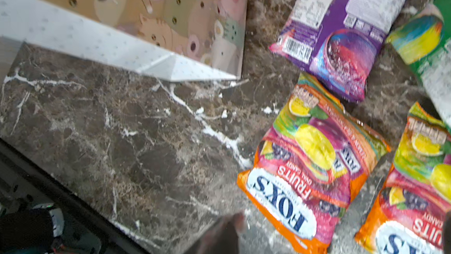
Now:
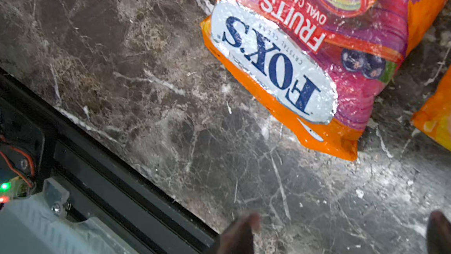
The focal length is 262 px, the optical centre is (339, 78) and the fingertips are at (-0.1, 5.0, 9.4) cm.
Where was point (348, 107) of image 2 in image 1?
[322, 231]
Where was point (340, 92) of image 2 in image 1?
[318, 222]
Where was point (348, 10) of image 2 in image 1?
[322, 180]
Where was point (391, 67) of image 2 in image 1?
[343, 210]
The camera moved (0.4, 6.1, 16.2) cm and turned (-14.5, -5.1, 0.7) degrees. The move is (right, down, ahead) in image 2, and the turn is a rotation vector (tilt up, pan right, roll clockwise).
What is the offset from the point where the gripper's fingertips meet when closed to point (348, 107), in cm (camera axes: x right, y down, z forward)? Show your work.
Same point in image 1: (322, 231)
Lens distortion: small, but non-square pixels can throw off triangulation
Depth ≈ 13.7 cm
Right of the camera = (x - centre x) · depth / focal length = (348 - 339) · 13.7 / 262 = 0.5 cm
Down from the camera = (y - centre y) · depth / focal length = (107 - 78) · 13.7 / 262 = 1.5 cm
From the fingertips = (right, down, depth) - fingertips = (0.5, 1.5, 13.7) - (-0.1, 5.0, 9.4) = (0.6, -3.5, 4.3) cm
Is that point where the fingertips would close? no
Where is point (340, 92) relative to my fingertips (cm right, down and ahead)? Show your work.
Same point in image 1: (318, 222)
Lens distortion: small, but non-square pixels can throw off triangulation
Depth ≈ 13.8 cm
Right of the camera = (x - centre x) · depth / focal length = (340 - 339) · 13.8 / 262 = 0.1 cm
Down from the camera = (y - centre y) · depth / focal length = (92 - 78) · 13.8 / 262 = 0.7 cm
From the fingertips = (right, down, depth) - fingertips = (0.1, 0.7, 13.8) - (-0.1, 5.0, 9.4) = (0.2, -4.3, 4.4) cm
Is that point where the fingertips would close? no
